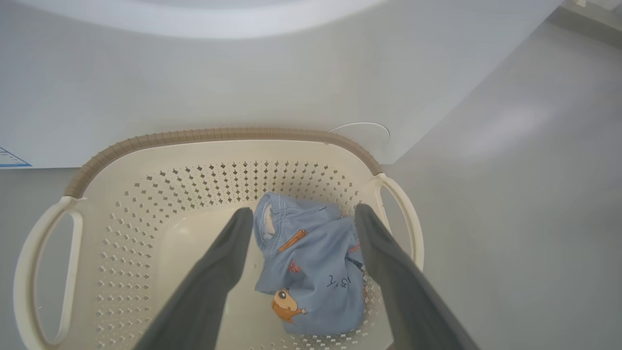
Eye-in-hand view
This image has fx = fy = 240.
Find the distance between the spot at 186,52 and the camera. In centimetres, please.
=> I'd estimate 18 cm.
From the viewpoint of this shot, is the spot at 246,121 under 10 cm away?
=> no
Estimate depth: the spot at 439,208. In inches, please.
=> It's 17 in away.
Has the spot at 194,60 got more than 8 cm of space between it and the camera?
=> yes
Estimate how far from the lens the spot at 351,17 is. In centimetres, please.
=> 18 cm or so.
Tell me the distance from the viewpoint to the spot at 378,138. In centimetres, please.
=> 34 cm or so.
